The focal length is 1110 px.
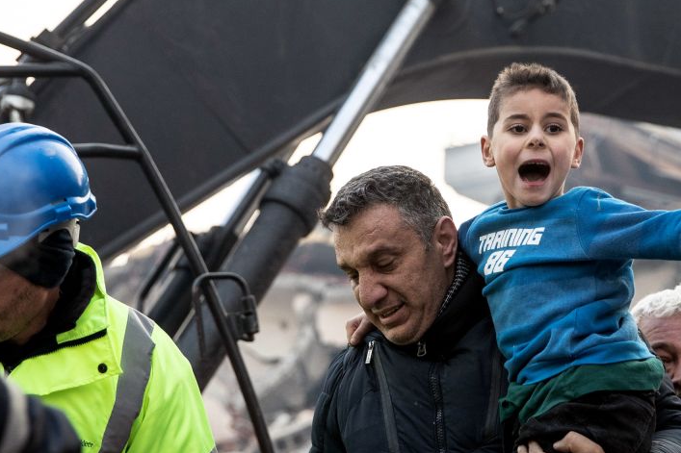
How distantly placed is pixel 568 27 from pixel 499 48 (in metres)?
0.35

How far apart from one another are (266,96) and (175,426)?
1.63 metres

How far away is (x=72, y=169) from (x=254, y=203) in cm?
130

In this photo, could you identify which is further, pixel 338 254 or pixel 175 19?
pixel 175 19

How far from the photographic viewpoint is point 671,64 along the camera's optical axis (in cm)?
446

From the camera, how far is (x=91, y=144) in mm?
3025

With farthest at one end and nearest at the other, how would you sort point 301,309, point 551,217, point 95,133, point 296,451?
point 301,309 → point 296,451 → point 95,133 → point 551,217

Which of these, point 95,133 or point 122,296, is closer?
point 95,133

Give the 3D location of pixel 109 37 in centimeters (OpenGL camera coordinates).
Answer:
(-75, 62, -366)

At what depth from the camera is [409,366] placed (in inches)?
98.3

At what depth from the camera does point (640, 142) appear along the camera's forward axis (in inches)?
619

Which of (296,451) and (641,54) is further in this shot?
(296,451)

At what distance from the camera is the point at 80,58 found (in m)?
3.63

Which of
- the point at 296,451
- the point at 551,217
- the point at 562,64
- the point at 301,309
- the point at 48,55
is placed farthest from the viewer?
the point at 301,309

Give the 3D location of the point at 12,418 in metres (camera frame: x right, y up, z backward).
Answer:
(-0.39, -0.23, -1.33)

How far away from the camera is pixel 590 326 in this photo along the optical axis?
2243mm

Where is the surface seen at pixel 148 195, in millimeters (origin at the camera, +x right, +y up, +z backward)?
(-617, 100, -3617)

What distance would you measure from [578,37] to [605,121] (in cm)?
1178

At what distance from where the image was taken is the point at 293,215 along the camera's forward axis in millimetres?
3506

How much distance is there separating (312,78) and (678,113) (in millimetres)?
1796

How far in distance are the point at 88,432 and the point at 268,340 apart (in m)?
10.2

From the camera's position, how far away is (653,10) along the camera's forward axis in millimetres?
4463

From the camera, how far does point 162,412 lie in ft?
8.02
